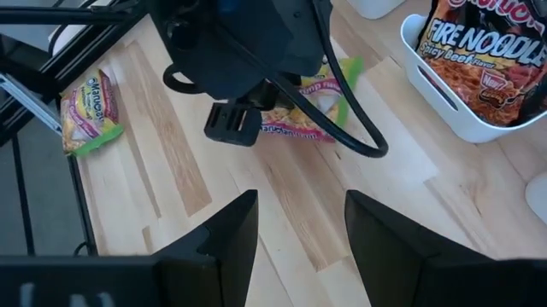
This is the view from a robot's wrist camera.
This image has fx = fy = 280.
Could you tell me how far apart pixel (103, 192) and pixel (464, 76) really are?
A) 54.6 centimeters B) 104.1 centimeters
A
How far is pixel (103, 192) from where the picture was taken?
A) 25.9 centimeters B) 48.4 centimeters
B
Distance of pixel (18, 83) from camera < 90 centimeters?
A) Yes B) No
A
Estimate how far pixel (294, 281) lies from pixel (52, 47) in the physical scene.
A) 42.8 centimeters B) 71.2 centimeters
B
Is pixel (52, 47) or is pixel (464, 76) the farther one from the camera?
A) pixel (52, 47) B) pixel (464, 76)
A
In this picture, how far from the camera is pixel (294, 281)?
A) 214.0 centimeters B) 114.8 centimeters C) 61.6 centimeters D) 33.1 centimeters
D
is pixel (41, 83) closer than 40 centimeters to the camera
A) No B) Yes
A
